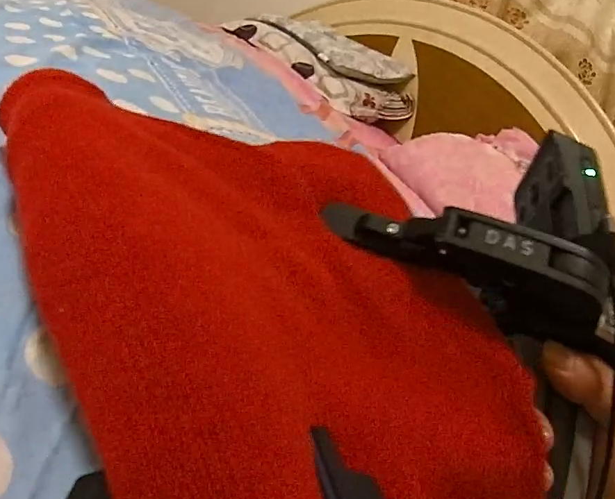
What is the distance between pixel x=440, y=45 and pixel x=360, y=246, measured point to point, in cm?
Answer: 121.8 cm
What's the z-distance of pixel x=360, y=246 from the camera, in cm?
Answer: 19.5 cm
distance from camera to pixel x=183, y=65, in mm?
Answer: 515 mm
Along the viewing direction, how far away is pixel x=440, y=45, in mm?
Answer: 1154 mm
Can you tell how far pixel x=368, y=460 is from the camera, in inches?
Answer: 4.9 in
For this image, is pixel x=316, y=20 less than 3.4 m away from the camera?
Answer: yep
